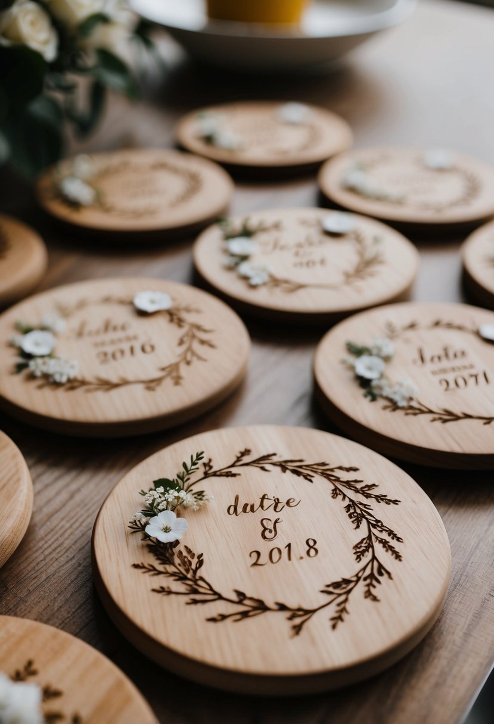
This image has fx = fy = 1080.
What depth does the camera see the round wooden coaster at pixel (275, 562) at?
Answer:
11.9 in
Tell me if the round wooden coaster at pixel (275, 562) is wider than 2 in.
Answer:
yes
